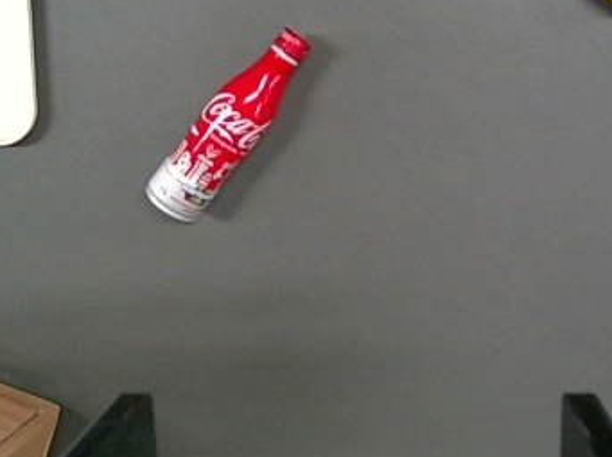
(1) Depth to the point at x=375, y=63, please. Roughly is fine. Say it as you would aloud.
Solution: sixty centimetres
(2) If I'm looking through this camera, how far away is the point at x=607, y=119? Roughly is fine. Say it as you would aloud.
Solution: fifty-eight centimetres
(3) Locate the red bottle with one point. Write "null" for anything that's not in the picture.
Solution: x=227, y=126
